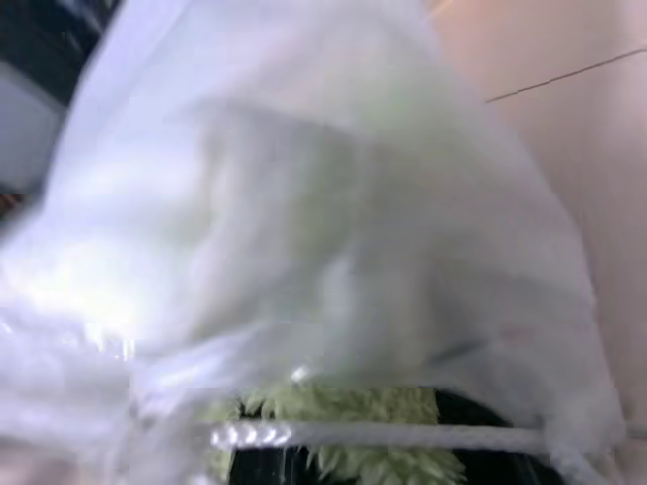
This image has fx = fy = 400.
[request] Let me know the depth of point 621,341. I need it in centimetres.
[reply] About 10.4 centimetres.
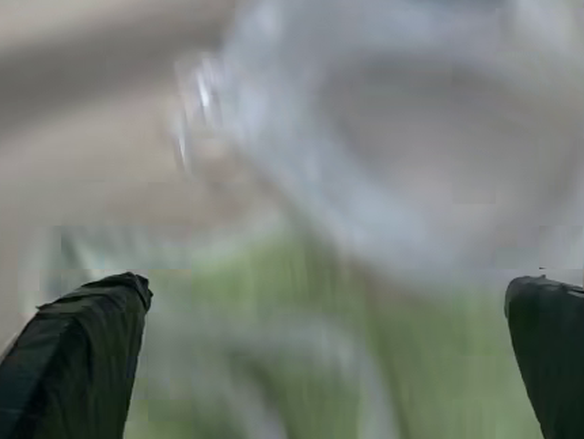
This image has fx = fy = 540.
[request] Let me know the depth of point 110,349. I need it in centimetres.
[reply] About 8.0 centimetres.
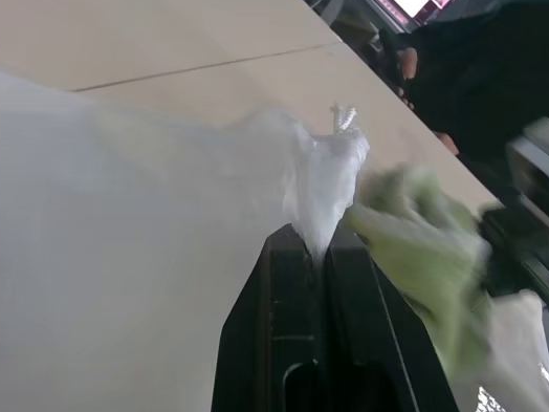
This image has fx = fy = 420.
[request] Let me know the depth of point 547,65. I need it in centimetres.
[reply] About 92.5 centimetres.
